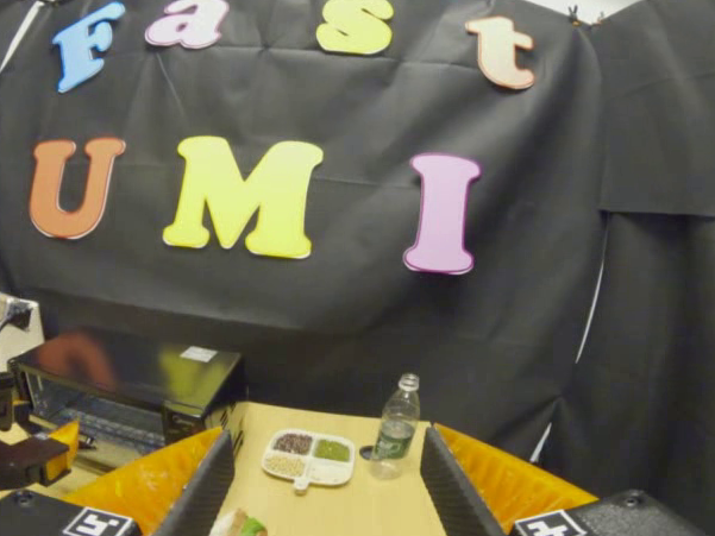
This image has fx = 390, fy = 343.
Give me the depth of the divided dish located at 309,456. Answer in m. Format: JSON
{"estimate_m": 0.595}

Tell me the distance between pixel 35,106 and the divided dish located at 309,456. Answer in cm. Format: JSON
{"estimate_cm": 126.8}

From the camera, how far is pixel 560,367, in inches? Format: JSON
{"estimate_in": 34.1}

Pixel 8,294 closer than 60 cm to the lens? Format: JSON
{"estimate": false}

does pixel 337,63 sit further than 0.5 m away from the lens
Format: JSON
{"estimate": true}

